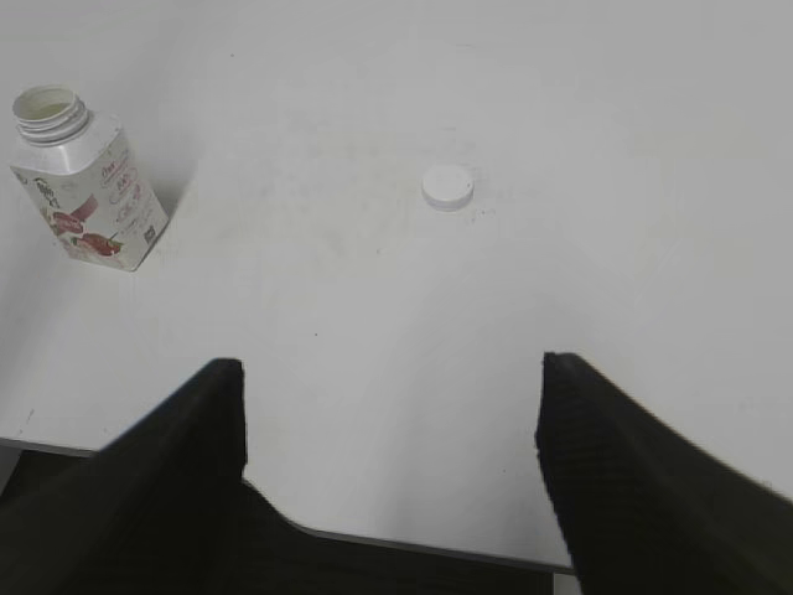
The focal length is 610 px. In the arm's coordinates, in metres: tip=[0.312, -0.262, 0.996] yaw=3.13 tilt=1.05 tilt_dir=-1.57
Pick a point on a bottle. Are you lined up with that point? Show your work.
Bottle: pixel (72, 164)
Where the gripper would land if lowered straight down: (399, 591)
Offset right in the picture ≈ -0.187 m
Offset up in the picture ≈ 0.216 m
Picture right, in the arm's axes = (cos(yaw), sin(yaw)) = (cos(3.13), sin(3.13)) = (-1.000, 0.012)
Picture up, in the arm's axes = (-sin(yaw), cos(yaw)) = (-0.012, -1.000)
Move = offset right × picture right + offset up × picture up = -0.187 × (-1.000, 0.012) + 0.216 × (-0.012, -1.000) = (0.184, -0.218) m
New position = tip + move = (0.312, -0.262) + (0.184, -0.218) = (0.496, -0.480) m
Distance to move = √(0.184² + (-0.218)²) = 0.285 m
Lined up (within 0.02 m)? 0.285 ≥ 0.02, so no
